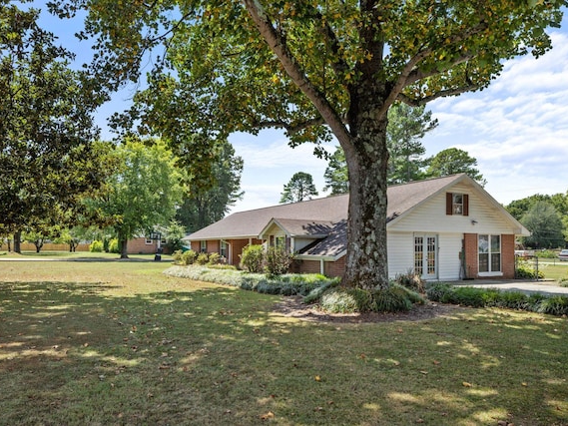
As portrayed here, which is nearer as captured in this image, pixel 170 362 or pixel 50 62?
pixel 170 362

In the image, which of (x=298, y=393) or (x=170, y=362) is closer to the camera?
(x=298, y=393)

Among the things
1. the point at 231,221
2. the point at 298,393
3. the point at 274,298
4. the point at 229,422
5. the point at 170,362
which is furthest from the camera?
the point at 231,221

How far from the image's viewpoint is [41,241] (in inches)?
2240

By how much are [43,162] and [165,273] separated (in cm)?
1227

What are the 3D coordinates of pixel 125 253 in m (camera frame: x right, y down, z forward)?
(-16.51, 4.26, 42.24)

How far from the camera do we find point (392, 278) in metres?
17.0

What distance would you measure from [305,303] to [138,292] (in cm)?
647

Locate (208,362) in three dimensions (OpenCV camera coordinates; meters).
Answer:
(-1.07, 2.12, 5.72)

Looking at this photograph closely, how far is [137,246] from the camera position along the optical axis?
58.7 meters

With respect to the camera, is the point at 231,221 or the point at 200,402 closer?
the point at 200,402

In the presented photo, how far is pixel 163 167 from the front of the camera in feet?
135

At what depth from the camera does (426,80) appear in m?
14.4

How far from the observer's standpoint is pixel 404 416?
154 inches

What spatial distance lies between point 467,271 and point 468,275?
21 cm

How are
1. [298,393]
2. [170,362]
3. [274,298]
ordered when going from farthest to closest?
[274,298]
[170,362]
[298,393]

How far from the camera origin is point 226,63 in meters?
14.5

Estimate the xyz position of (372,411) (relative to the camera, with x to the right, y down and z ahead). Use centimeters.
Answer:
(89, 199, 402)

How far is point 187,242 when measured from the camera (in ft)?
179

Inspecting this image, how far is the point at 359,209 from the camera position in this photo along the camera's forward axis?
35.6 feet

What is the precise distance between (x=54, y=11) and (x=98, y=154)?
25.1ft

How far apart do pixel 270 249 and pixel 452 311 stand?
10154mm

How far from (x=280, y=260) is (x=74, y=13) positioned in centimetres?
1236
